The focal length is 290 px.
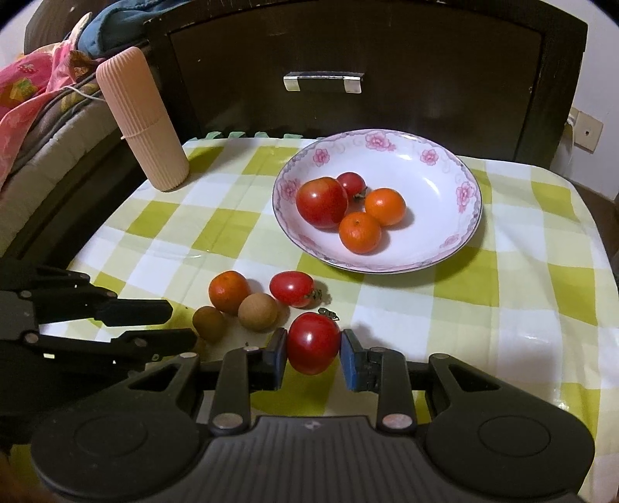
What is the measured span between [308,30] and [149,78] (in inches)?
7.09

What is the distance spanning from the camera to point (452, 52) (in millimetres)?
197

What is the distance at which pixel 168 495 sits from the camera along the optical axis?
0.106 ft

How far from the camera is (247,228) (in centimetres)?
27.5

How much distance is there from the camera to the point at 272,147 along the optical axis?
1.136ft

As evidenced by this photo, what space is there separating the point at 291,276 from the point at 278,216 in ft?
0.177

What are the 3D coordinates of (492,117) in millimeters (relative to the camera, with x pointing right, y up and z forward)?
(192, 163, 232)

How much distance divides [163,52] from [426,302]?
475 millimetres

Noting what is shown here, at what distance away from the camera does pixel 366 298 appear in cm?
21.7

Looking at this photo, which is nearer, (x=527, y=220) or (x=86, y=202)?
(x=527, y=220)

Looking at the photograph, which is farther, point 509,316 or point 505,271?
point 505,271

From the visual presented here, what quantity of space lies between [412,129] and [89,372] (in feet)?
1.169

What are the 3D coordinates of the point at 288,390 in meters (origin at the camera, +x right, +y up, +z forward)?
(-0.016, -0.083, 0.186)

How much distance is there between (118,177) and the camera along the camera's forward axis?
0.355m

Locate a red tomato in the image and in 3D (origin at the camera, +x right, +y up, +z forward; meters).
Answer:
(312, 344), at (0.000, -0.036, 0.133)

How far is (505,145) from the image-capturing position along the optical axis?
0.249 metres

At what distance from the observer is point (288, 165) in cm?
26.8

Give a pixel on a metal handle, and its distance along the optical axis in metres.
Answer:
(323,82), 0.268 metres
